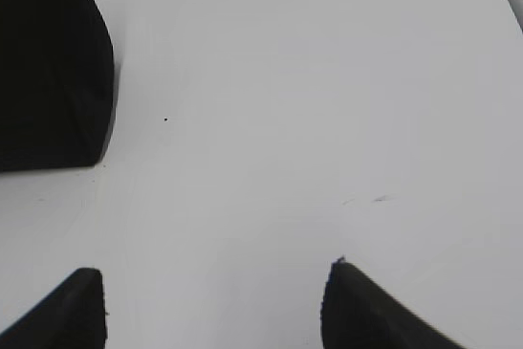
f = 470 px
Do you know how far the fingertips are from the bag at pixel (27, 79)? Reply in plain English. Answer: Approximately 32.6 cm.
